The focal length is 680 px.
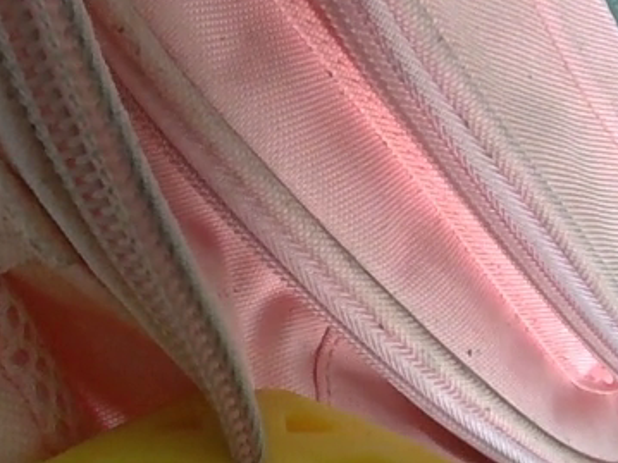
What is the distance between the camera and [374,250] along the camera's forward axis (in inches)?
4.35

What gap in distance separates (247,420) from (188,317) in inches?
0.58

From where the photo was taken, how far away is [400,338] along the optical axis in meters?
0.113

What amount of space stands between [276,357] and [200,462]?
40 mm

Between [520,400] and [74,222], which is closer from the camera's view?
[74,222]

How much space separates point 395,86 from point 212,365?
0.052 metres

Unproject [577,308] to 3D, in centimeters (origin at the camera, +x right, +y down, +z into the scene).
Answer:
(5.0, 1.4, 13.6)

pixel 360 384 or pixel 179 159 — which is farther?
pixel 360 384

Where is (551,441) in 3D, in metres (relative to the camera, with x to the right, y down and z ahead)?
(0.047, 0.040, 0.141)

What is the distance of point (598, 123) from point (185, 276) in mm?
94

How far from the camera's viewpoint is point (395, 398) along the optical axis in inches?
4.96

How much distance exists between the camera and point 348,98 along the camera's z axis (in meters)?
0.105

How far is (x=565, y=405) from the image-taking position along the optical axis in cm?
14.6

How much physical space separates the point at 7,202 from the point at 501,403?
9.5cm

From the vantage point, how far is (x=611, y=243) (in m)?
0.136

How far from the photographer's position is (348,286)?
0.106 meters

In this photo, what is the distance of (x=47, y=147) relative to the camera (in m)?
0.069

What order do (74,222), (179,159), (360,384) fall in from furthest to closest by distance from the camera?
(360,384) > (179,159) > (74,222)

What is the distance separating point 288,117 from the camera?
3.94 inches

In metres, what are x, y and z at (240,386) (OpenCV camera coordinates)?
(-0.008, 0.017, 0.077)

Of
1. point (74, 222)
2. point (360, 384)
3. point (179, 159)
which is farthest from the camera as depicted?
point (360, 384)

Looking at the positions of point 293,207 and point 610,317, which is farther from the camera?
point 610,317
